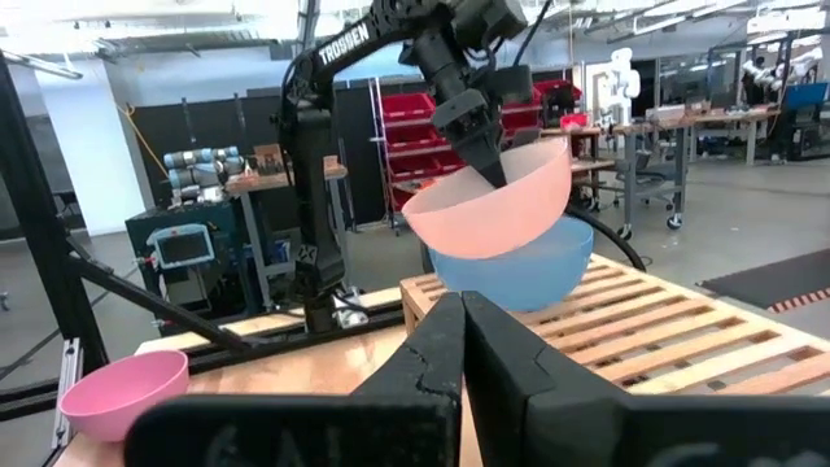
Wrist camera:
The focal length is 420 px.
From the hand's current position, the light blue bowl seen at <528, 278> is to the right.
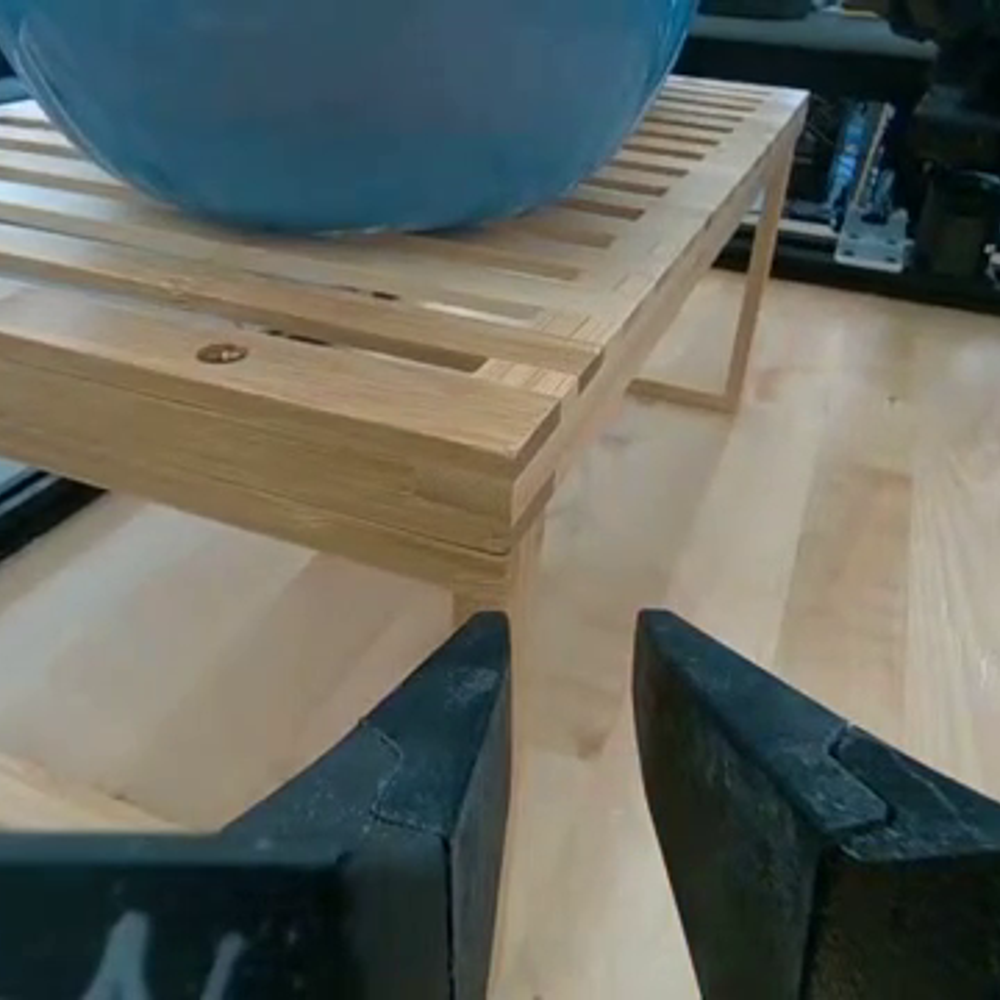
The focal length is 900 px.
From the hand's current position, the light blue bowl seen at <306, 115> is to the left.
